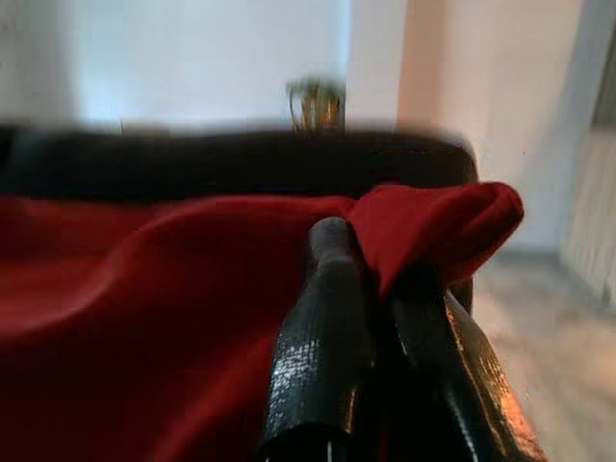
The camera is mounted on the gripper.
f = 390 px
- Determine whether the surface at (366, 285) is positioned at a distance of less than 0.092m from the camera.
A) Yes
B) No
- A)
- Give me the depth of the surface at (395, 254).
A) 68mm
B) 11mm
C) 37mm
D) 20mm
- A)
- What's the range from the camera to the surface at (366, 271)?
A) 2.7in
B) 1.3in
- A)
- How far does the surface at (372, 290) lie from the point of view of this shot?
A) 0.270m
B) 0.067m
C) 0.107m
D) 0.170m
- B)
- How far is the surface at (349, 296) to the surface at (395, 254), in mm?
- 12mm.
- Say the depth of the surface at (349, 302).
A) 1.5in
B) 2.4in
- B)
